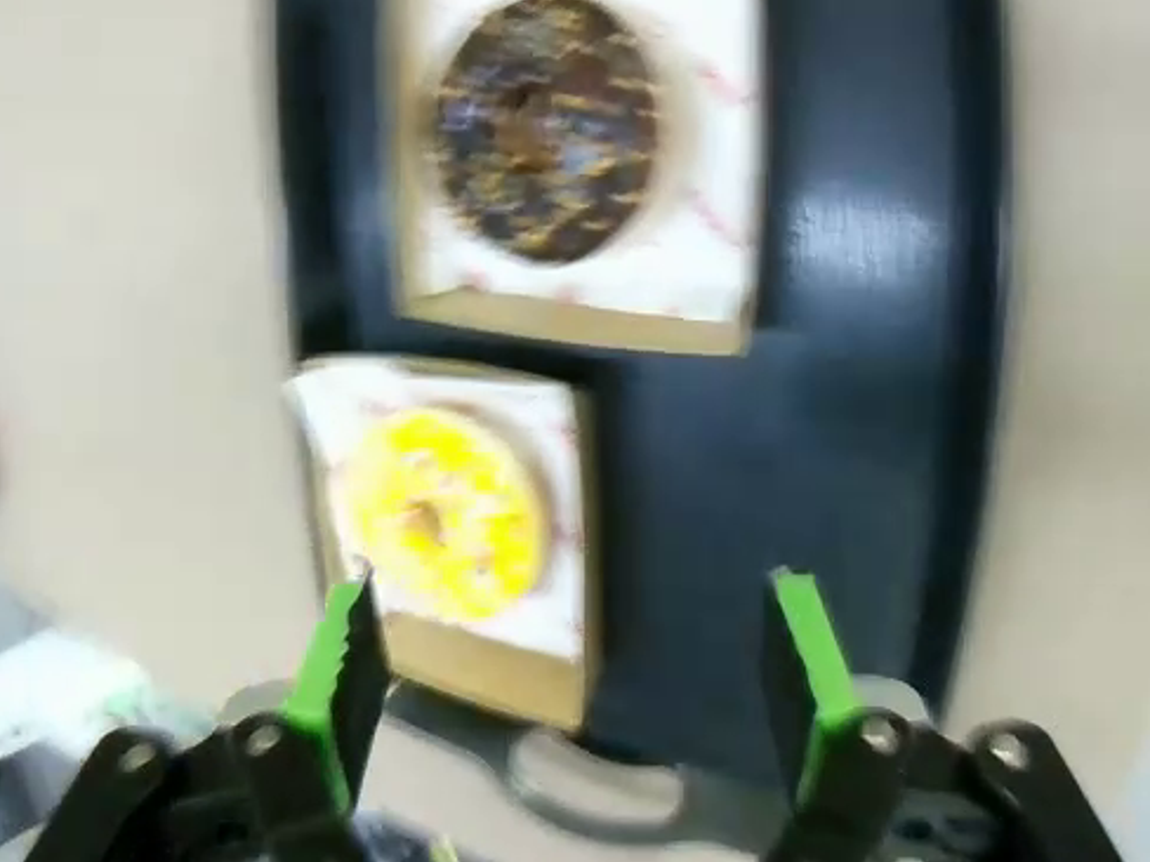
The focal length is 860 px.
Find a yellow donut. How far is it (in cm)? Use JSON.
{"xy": [444, 512], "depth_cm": 33.2}
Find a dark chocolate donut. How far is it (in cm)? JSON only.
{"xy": [543, 123], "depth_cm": 27.4}
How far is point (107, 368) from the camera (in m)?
0.51
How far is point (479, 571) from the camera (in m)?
0.33
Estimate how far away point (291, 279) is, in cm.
36.5
